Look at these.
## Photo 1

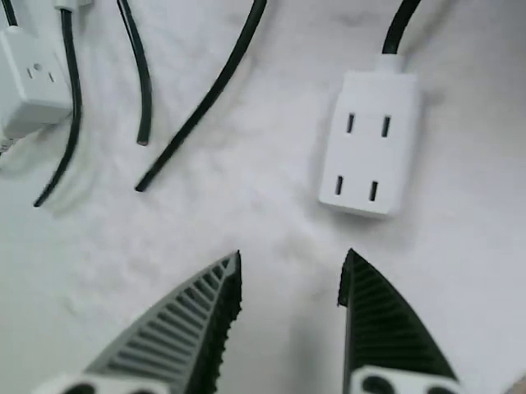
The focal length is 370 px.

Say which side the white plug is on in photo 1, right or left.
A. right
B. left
A
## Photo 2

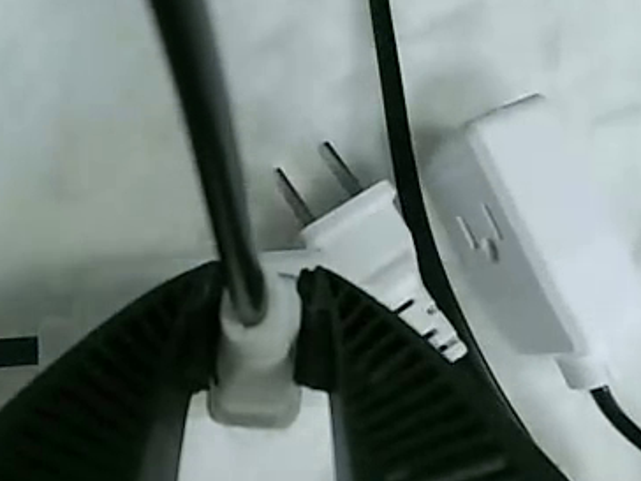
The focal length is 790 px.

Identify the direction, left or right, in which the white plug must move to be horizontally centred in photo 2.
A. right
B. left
B
